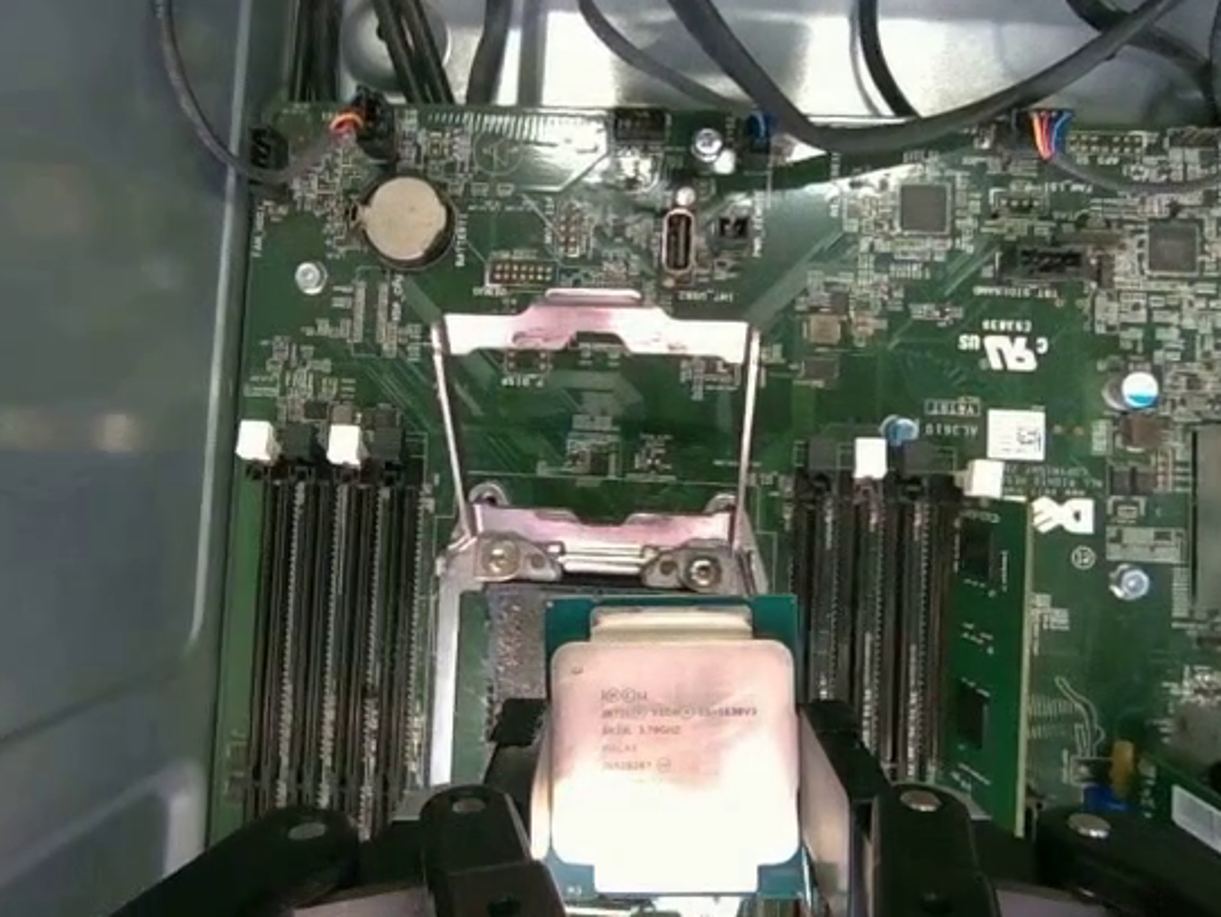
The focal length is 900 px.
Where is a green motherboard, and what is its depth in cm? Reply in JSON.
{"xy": [1032, 334], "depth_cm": 20.8}
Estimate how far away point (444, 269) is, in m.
0.215
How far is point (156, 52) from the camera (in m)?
0.180
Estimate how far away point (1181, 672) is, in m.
0.201
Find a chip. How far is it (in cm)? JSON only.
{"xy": [924, 199], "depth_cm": 21.1}
